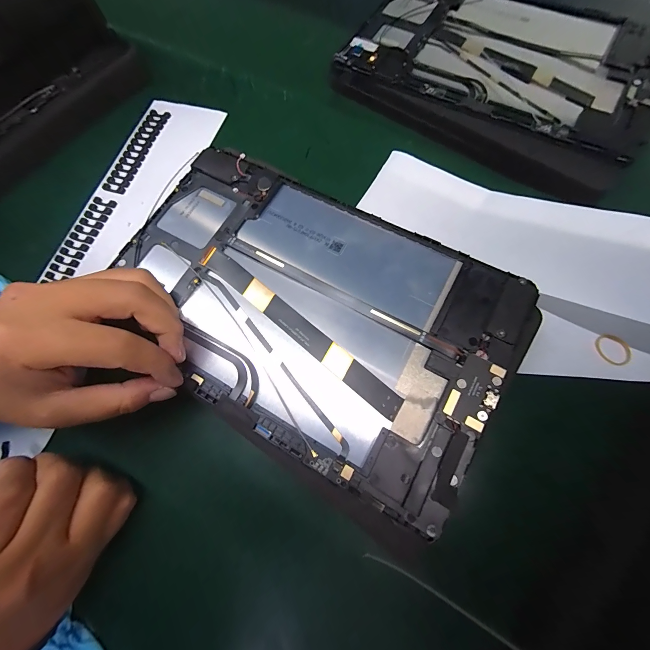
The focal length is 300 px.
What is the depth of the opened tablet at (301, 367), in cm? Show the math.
Endpoints: (124, 247), (489, 421)
Physical size ≈ 24.2 cm
Size in pixels = √((489 - 124)² + (421 - 247)²) = 404 px
Distance = focal length · physical size / size in pixels = 300 · 24.2 / 404 = 18.0 cm
